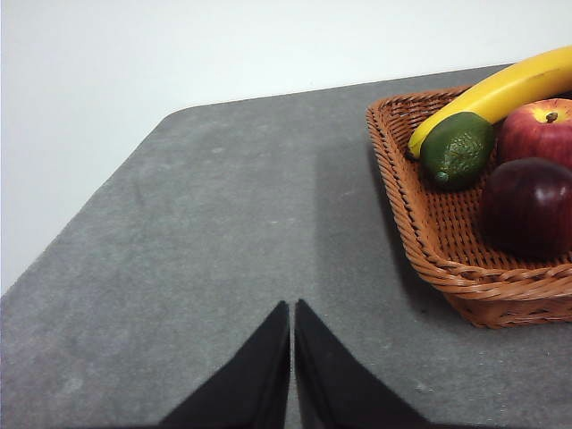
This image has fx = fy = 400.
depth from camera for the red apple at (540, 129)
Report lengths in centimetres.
29.6

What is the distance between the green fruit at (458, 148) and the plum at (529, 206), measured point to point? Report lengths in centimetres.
9.4

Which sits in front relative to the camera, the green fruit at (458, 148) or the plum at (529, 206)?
plum

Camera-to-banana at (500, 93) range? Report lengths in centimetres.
37.2

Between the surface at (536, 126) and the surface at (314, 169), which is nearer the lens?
surface at (536, 126)

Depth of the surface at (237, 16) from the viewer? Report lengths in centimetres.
64.9

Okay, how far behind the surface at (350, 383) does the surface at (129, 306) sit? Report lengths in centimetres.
23.5

